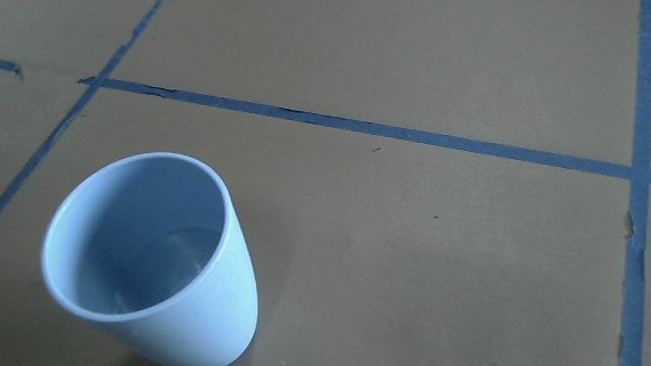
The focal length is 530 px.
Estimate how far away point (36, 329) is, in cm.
31.0
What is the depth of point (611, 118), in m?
0.342
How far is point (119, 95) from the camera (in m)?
0.419
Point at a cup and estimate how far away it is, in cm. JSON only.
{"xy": [148, 261], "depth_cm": 27.9}
